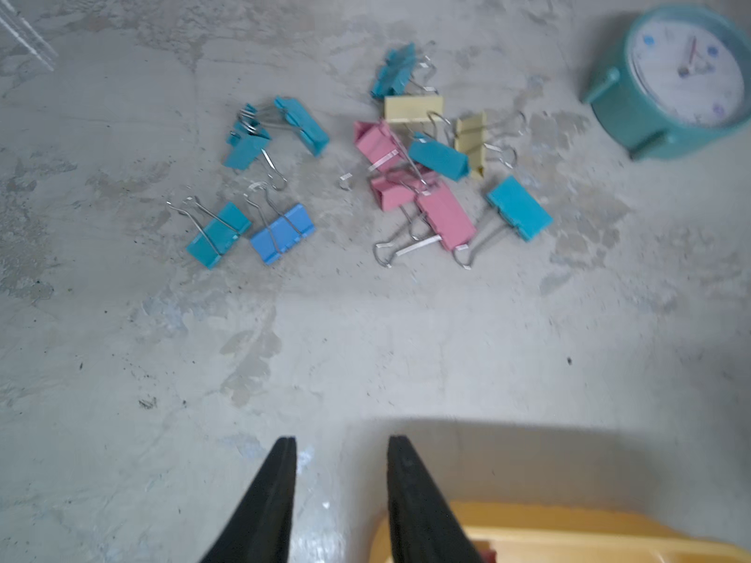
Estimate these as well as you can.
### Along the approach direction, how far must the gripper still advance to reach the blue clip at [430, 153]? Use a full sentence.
The blue clip at [430, 153] lies ahead of the gripper tips, along the gripper axis, by 205 mm.

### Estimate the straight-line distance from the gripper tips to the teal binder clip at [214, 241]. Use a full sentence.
The distance from the fingertips to the teal binder clip at [214, 241] is 206 mm.

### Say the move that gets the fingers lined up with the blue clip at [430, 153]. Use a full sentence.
The in-plane displacement between the gripper axis and the blue clip at [430, 153] amounts to 69 mm to the right and 54 mm up.

